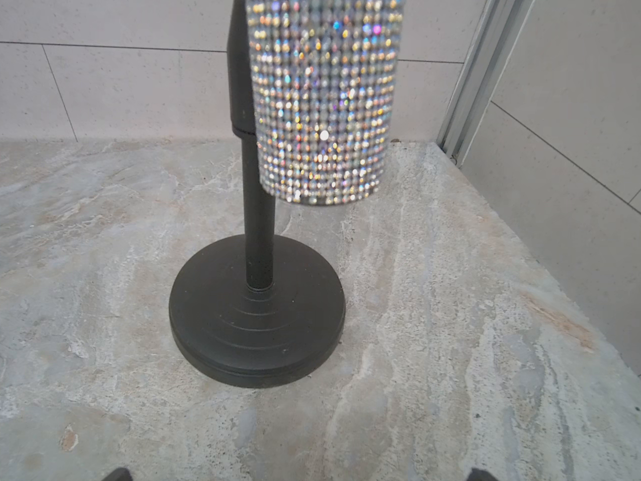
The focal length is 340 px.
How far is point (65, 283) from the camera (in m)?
0.229
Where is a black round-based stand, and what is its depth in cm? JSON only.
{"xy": [257, 298], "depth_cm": 20.4}
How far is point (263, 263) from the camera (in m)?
0.196
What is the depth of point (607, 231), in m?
0.281
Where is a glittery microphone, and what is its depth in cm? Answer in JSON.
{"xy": [323, 22], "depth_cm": 7.1}
